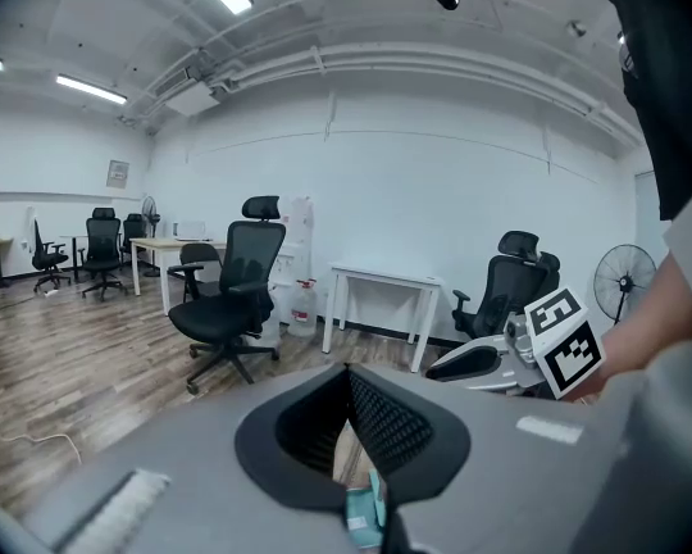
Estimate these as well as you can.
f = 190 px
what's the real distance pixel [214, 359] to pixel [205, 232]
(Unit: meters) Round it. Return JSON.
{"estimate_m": 2.3}

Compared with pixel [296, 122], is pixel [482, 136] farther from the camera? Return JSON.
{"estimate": false}

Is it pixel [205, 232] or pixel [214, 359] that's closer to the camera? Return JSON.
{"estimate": "pixel [214, 359]"}

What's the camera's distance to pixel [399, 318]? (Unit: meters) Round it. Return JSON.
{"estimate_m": 2.0}

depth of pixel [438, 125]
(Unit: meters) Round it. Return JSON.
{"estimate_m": 1.6}

